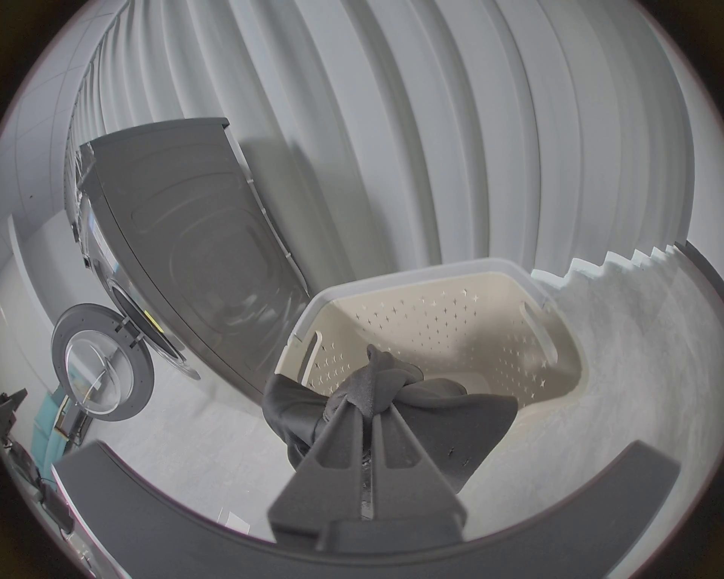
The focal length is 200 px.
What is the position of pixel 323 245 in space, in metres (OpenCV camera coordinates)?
(-0.150, -0.170, 0.739)

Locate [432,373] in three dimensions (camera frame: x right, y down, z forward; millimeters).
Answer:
(198, 237, 507)

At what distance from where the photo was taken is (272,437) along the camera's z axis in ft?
1.648

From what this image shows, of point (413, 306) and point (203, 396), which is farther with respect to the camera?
point (203, 396)

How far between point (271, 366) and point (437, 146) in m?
0.776

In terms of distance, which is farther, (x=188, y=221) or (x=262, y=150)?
(x=262, y=150)

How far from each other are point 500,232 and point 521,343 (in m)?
0.484

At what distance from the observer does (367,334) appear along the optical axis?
0.447 metres

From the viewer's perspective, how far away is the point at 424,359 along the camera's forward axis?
1.577ft

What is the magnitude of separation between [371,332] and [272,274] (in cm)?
32.4

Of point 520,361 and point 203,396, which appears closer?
point 520,361

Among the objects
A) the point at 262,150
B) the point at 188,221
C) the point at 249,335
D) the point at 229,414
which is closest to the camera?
the point at 188,221

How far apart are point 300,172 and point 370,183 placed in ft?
0.806

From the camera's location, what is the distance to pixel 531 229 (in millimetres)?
530

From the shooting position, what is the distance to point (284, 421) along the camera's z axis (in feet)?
0.605

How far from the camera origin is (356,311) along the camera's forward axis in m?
0.410

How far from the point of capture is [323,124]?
48.4 cm

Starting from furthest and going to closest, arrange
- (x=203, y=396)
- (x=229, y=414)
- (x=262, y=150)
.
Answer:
(x=203, y=396)
(x=229, y=414)
(x=262, y=150)

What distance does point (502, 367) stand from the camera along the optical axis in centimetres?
34.6

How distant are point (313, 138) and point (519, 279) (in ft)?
2.072

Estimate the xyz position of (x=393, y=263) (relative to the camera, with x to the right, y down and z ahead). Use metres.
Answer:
(0.124, -0.102, 0.777)

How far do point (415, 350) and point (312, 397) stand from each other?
0.996ft

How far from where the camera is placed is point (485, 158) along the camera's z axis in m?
0.479
